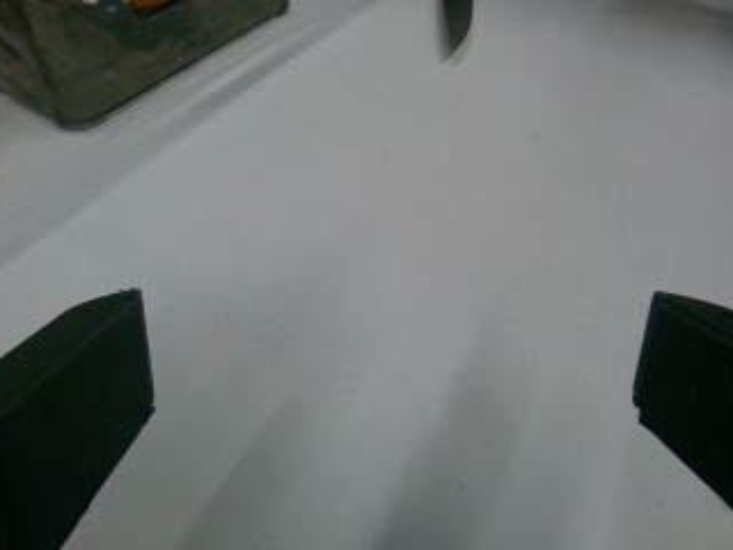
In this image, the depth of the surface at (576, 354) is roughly 16.1 centimetres.
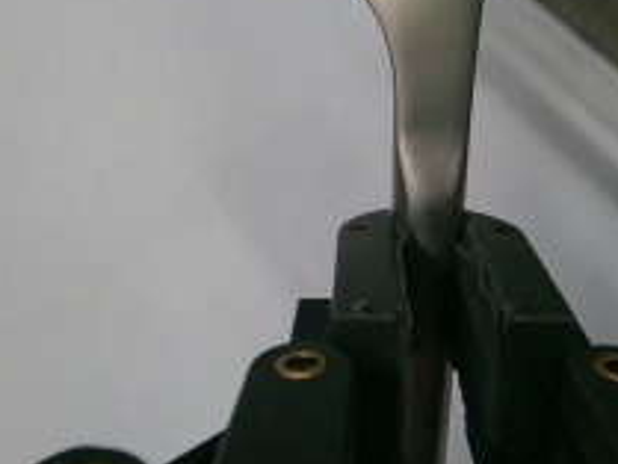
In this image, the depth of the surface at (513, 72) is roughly 18.2 centimetres.
